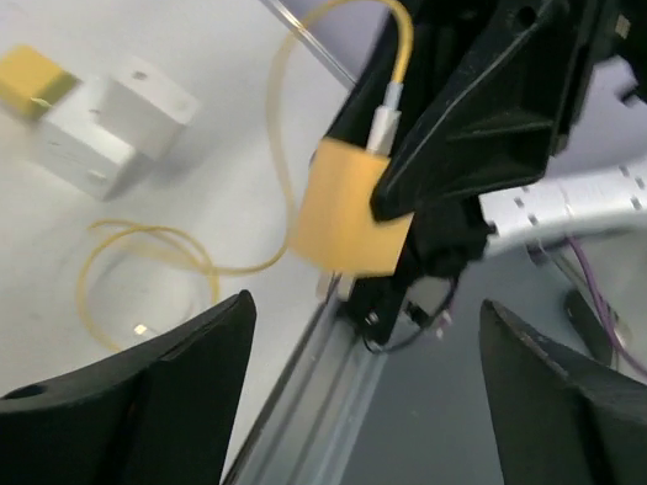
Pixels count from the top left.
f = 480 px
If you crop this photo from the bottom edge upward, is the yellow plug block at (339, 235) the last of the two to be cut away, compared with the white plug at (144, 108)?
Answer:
No
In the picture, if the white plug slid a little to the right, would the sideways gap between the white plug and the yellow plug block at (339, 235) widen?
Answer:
No
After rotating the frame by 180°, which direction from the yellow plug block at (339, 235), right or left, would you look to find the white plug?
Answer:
Right
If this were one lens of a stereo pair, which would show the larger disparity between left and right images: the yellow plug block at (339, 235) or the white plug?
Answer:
The yellow plug block
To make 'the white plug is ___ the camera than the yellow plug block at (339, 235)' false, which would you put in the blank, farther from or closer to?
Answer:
Closer to
